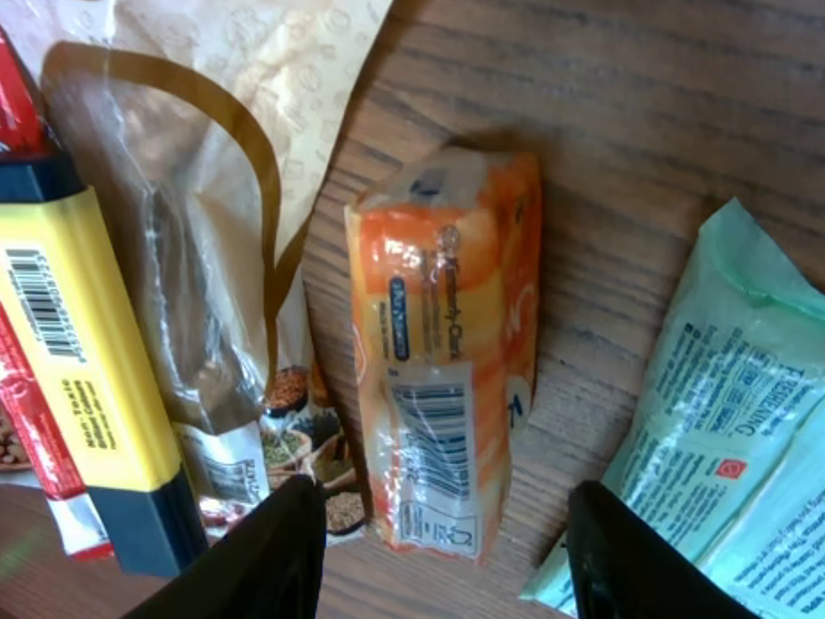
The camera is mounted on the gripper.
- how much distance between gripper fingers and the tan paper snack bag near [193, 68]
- Roughly 9.5 centimetres
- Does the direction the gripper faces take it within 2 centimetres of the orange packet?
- No
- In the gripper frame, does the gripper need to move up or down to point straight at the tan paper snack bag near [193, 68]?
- Up
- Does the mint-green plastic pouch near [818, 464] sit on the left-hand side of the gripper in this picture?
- No
